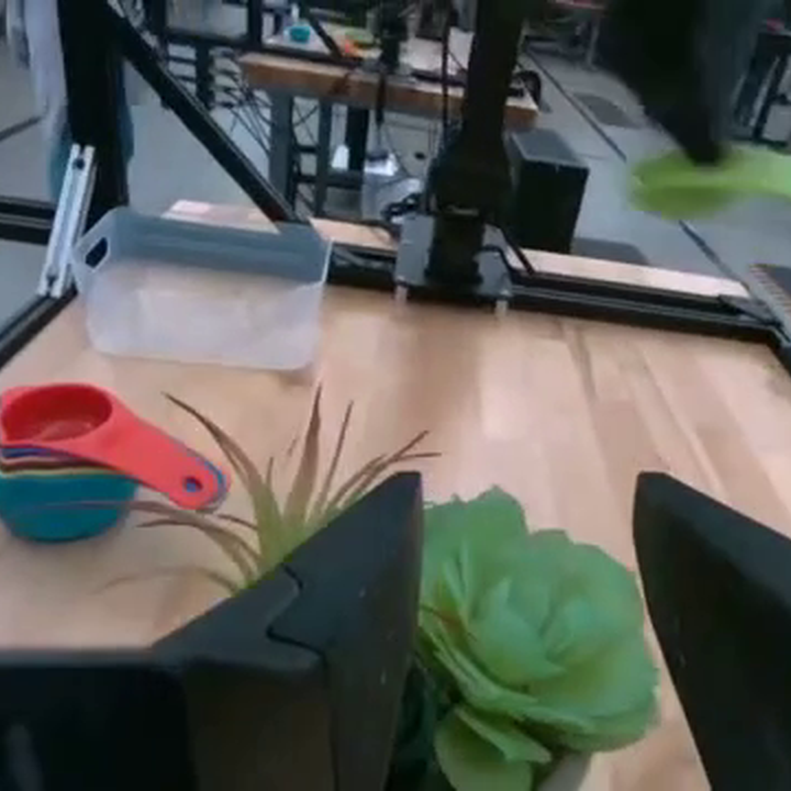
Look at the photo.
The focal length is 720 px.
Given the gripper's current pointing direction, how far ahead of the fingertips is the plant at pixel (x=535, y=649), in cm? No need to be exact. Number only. 7
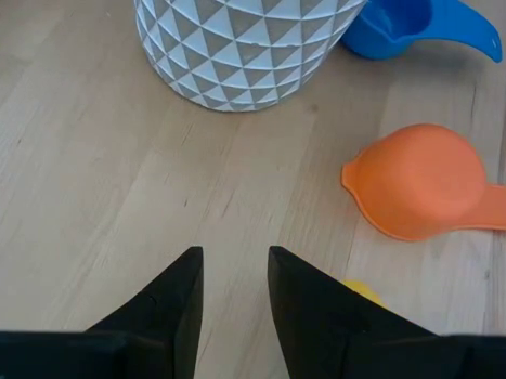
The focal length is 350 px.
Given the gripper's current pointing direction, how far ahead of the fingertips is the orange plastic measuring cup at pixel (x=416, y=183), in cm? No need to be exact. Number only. 9
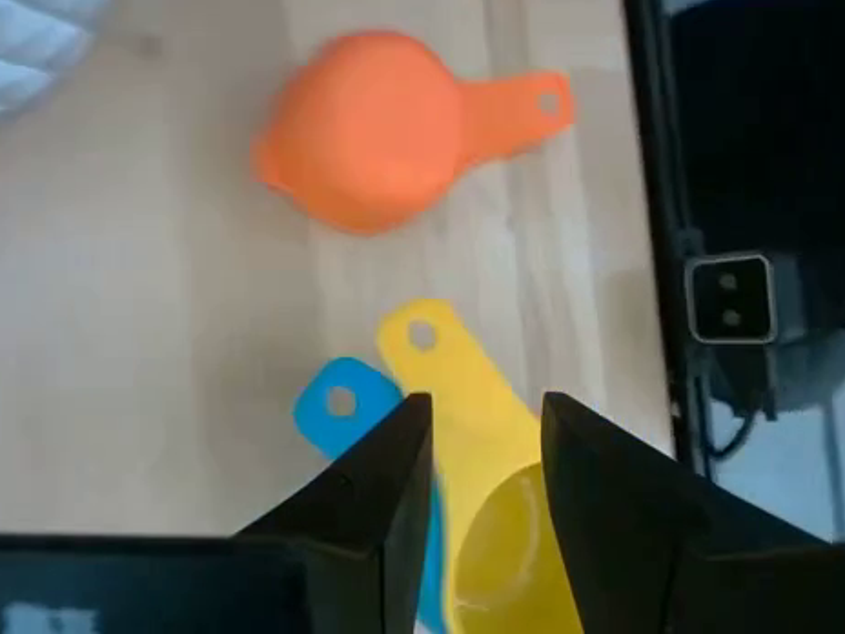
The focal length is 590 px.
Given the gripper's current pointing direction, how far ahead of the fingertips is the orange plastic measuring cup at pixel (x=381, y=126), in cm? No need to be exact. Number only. 11
